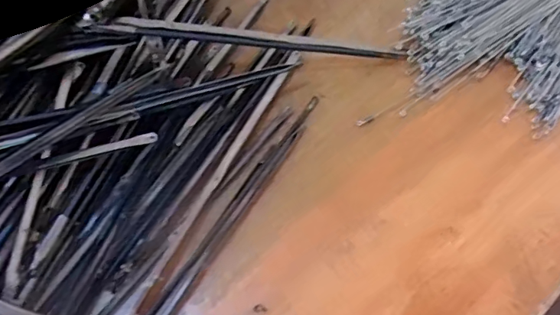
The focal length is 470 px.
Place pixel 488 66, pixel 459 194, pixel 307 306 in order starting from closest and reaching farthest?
1. pixel 307 306
2. pixel 459 194
3. pixel 488 66

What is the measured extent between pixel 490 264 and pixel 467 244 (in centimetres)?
1.4

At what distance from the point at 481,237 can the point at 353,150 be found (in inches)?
3.05

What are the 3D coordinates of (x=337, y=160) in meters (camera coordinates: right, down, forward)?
(0.031, 0.002, 0.250)

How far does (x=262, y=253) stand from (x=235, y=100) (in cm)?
8.6

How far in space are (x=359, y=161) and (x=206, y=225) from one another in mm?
86

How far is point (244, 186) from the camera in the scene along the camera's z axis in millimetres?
242

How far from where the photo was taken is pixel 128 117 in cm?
22.2

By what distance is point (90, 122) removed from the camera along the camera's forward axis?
0.699 ft

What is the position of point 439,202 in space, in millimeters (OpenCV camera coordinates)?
(82, 23, 242)

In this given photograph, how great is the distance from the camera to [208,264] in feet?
0.743

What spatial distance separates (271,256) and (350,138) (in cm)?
7.8

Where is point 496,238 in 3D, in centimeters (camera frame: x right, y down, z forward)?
(10.9, 4.1, 23.6)

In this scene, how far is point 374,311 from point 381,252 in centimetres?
2.8

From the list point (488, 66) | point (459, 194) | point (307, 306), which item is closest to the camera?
point (307, 306)

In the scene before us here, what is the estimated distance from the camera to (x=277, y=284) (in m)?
0.224

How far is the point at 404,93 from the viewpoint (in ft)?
0.878

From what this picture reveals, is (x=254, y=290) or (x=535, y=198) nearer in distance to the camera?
(x=254, y=290)

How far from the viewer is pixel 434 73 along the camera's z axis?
268 millimetres

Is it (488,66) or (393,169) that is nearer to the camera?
(393,169)

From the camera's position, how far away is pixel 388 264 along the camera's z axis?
22.9 centimetres

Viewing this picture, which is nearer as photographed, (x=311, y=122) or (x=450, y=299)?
(x=450, y=299)

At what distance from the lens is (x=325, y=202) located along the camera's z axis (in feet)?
0.786
